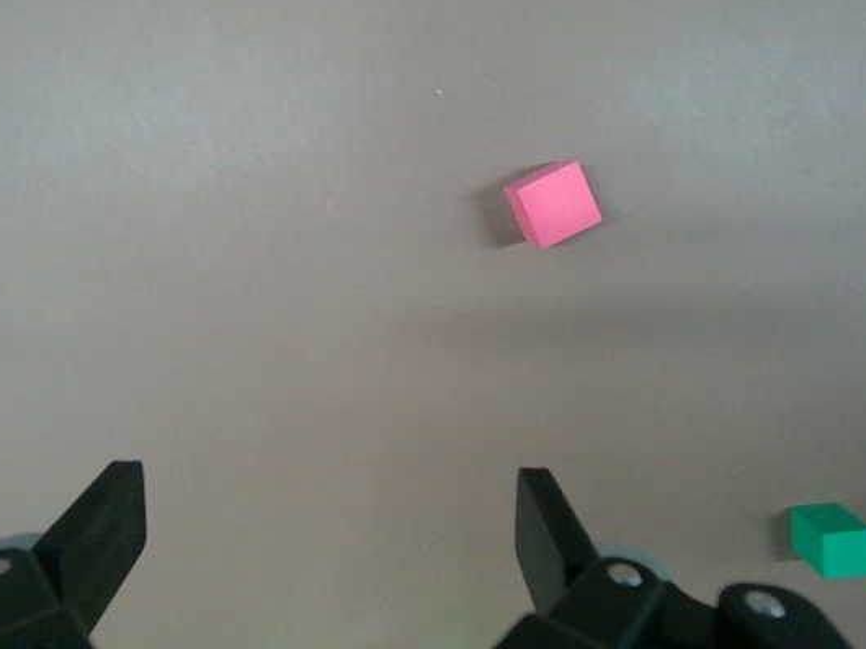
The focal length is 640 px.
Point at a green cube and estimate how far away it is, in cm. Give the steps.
Pixel: (832, 538)
Opposite edges: (830, 503), (834, 578)
Size in pixels = sqrt((834 - 830)^2 + (578 - 503)^2) = 75 px
Real size ≈ 7.3 cm
Depth = focal length * real size / size in pixels = 640 * 7.3 / 75 = 62.3 cm
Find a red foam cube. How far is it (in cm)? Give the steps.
Pixel: (553, 200)
Opposite edges: (519, 219), (589, 187)
Size in pixels = sqrt((589 - 519)^2 + (219 - 187)^2) = 77 px
Real size ≈ 6.7 cm
Depth = focal length * real size / size in pixels = 640 * 6.7 / 77 = 55.7 cm
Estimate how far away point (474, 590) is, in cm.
69.1
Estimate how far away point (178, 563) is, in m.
0.692
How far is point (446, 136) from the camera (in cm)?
61.3
